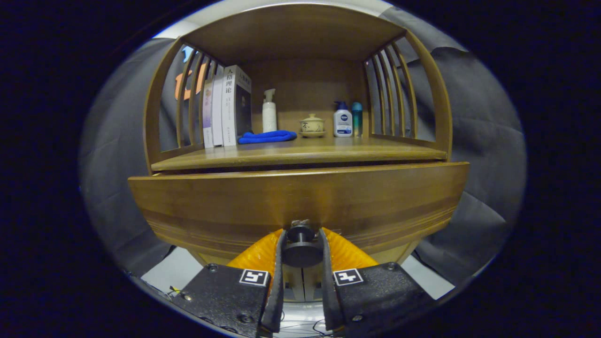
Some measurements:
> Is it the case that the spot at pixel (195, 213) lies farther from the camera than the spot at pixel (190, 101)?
no
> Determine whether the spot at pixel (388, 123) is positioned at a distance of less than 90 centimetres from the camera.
yes
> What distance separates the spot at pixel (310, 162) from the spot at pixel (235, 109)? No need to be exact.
35 centimetres
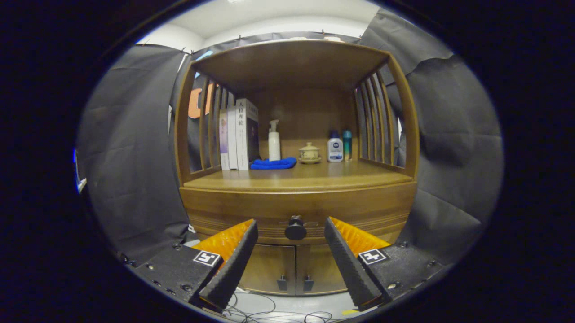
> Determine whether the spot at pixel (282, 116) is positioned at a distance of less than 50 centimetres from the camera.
no
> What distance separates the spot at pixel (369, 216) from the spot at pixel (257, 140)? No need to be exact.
56 centimetres
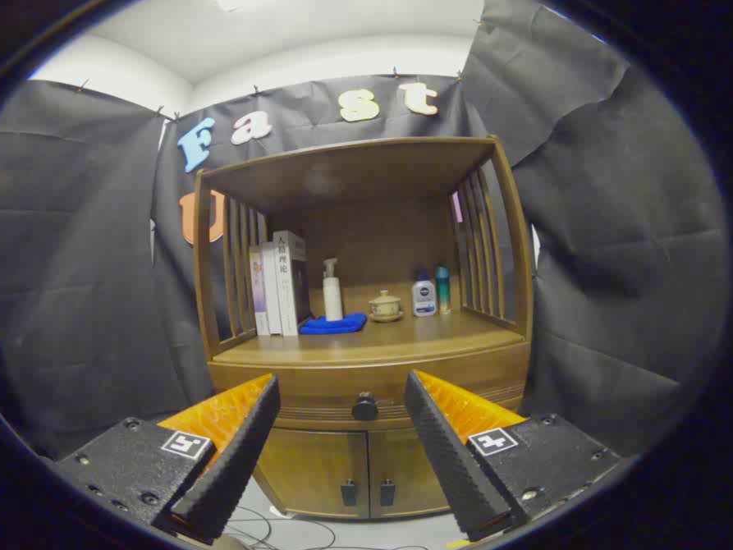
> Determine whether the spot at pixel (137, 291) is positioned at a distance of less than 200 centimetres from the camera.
yes
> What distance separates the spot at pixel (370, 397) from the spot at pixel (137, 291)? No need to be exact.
113 centimetres
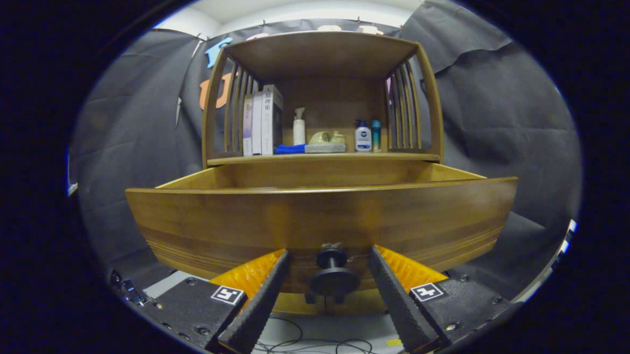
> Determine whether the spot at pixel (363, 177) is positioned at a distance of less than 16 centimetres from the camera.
no
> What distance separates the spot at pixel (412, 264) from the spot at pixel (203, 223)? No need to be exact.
18 centimetres
